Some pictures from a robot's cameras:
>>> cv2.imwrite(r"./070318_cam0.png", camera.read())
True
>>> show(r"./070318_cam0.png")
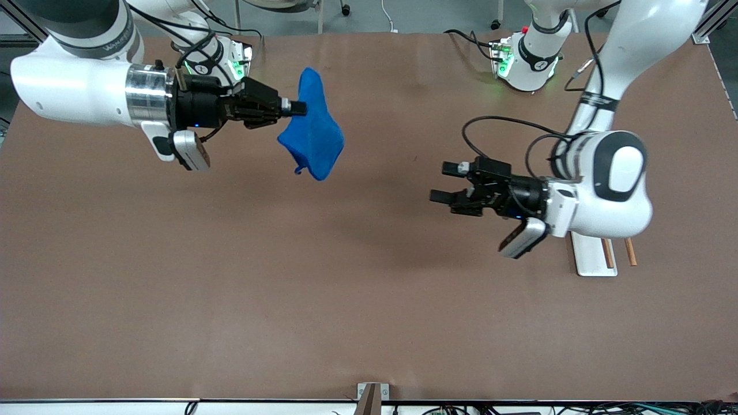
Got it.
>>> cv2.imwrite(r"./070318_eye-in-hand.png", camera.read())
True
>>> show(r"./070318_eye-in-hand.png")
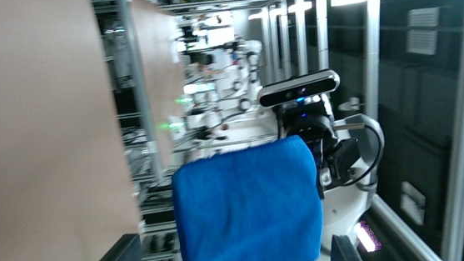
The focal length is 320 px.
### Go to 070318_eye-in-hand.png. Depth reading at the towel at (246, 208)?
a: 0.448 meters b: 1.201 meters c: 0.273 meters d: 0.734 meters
c

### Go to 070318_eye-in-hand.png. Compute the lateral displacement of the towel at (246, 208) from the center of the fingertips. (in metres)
Right: 0.002 meters

